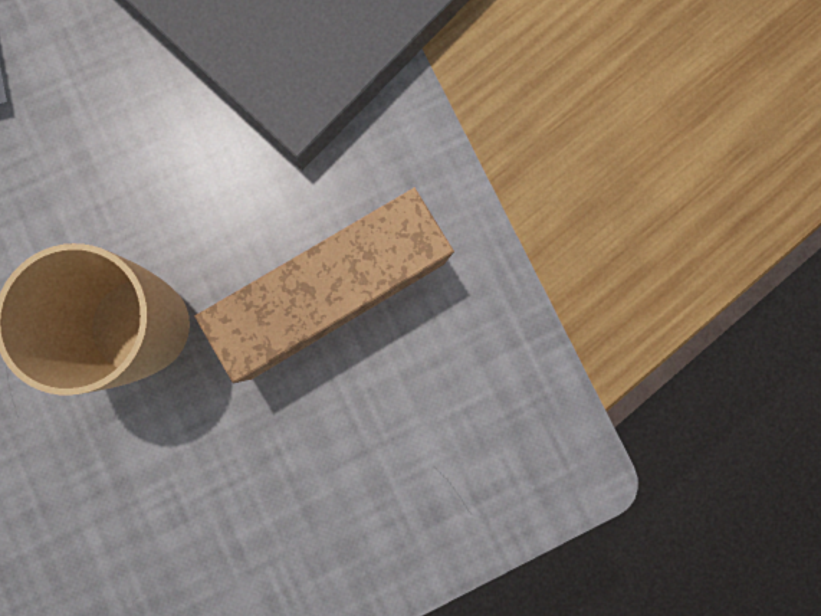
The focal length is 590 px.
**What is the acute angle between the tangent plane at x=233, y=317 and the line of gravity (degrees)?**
90°.

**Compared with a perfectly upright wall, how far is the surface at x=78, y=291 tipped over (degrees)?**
5°.

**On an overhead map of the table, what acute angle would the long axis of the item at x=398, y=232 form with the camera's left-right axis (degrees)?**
31°.

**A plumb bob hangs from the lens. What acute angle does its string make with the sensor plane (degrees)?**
84°.

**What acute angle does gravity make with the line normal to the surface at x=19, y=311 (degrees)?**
89°.

